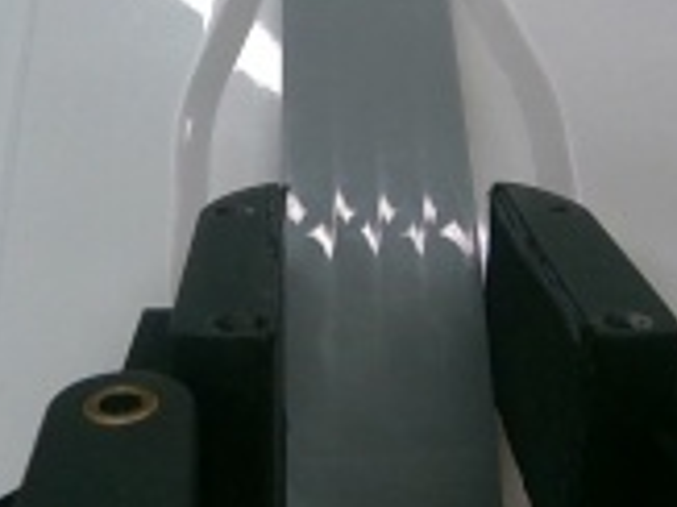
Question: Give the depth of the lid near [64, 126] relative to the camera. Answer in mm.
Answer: about 160 mm

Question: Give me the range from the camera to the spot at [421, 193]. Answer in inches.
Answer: about 4.8 in

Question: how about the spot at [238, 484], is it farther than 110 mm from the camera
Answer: no

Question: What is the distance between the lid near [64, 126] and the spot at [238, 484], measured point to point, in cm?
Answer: about 10.0 cm

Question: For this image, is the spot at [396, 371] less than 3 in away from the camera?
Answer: no

